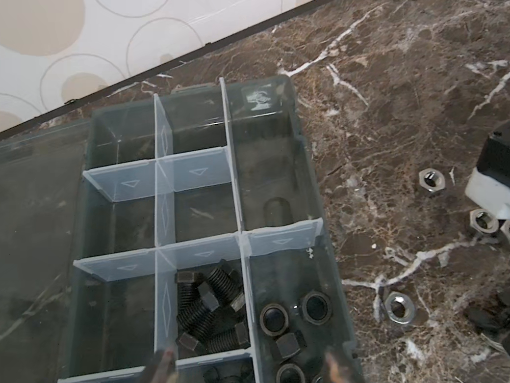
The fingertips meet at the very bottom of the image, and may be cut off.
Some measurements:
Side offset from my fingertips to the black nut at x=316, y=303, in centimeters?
right: 5.2 cm
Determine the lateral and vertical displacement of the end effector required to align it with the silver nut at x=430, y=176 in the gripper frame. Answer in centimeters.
right: 16.8 cm, then down: 4.7 cm
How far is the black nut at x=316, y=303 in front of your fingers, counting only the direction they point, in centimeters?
~12.5 cm
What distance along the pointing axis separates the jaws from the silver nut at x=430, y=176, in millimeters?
~210 mm
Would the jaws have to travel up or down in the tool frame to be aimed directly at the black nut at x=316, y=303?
down
